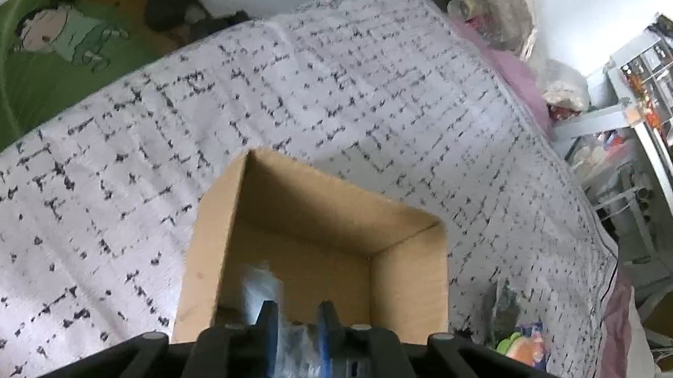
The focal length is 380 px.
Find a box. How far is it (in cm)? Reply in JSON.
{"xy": [340, 242], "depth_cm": 30.7}
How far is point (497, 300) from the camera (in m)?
0.352
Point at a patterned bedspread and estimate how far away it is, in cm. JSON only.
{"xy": [52, 256], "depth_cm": 21.6}
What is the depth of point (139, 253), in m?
0.252
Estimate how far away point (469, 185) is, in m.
0.454
